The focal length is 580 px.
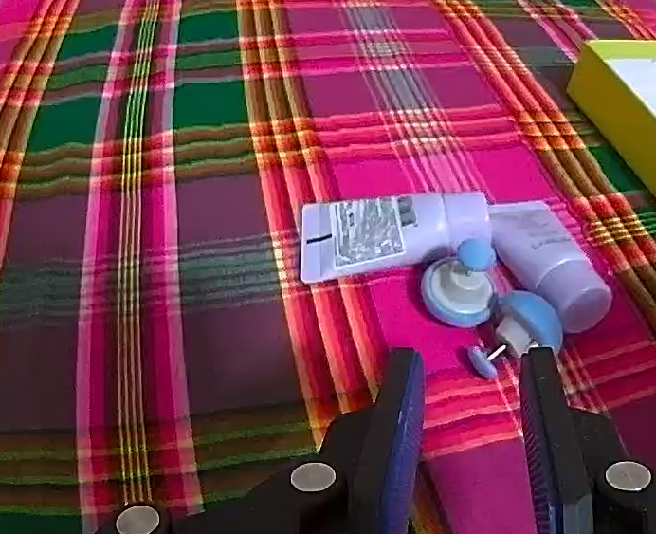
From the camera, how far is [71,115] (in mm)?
269

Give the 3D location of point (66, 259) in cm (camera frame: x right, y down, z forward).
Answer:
(-10.4, -0.1, 21.5)

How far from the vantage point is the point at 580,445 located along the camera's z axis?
8.3 cm

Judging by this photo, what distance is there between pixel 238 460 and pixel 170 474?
2.2 centimetres

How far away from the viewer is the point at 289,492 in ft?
0.265

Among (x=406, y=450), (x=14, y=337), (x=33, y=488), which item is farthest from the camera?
(x=14, y=337)

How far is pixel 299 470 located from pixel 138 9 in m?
0.342

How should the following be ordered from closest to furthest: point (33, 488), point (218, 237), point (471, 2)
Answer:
point (33, 488), point (218, 237), point (471, 2)

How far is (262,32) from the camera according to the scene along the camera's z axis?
1.051 feet

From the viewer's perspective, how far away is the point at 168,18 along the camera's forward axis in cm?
33.2

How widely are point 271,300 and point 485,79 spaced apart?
180mm

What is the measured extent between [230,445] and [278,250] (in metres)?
0.078

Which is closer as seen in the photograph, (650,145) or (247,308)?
(247,308)

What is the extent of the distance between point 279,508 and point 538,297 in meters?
0.133

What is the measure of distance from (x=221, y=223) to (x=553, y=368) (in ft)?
0.504

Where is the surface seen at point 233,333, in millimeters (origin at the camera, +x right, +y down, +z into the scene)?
(-33, 23, 198)

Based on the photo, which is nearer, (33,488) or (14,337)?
(33,488)

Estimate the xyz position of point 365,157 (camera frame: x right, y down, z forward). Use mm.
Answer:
(16, -47, 253)

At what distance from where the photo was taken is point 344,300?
0.677 feet

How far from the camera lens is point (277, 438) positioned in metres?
0.174

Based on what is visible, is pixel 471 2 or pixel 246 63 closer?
pixel 246 63

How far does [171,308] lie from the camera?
0.203m

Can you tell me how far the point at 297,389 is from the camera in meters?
0.185
